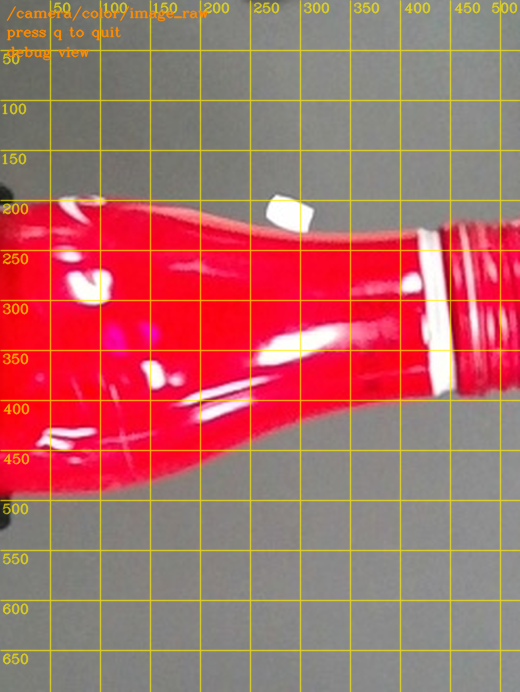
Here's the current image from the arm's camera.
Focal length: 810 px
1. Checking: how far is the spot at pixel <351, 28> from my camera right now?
0.514 meters
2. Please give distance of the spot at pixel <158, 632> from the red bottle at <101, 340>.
0.503 meters
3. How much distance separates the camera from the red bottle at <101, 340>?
0.124 meters
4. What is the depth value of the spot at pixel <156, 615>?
0.577 meters
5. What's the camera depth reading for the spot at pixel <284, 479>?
0.545 meters
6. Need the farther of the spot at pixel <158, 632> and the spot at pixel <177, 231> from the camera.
the spot at pixel <158, 632>
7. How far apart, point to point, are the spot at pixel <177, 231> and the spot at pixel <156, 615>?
0.498 meters
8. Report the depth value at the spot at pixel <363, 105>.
0.515 meters
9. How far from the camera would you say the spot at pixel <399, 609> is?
0.529 meters
